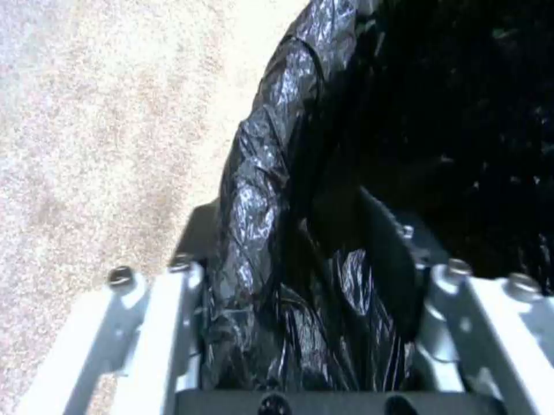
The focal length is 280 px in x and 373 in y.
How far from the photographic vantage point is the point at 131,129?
336mm

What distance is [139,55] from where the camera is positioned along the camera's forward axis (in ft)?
1.161

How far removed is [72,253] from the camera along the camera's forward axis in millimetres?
300

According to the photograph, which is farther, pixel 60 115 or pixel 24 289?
pixel 60 115

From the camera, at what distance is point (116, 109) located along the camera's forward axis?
1.103ft

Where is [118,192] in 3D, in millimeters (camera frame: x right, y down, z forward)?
(-181, -14, 321)

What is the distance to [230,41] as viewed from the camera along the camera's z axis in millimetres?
387

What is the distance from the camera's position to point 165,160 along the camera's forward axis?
0.338 metres

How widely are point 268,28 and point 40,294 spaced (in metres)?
0.367

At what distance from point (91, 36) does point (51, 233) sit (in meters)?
0.187

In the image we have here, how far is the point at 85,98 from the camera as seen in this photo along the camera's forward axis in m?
0.331

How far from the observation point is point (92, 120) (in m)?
0.328

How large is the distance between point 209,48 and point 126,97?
11.7 centimetres

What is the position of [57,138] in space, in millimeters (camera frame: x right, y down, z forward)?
(-250, -60, 317)

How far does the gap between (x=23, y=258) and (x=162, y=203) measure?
142 millimetres

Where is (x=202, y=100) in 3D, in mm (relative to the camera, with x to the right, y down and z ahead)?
(-95, -104, 361)

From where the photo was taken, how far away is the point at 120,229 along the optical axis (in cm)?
31.4

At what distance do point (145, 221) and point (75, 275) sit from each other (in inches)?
3.15

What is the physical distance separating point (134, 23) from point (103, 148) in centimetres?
13.5

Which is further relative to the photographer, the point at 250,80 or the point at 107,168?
the point at 250,80

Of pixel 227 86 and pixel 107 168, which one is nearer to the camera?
pixel 107 168
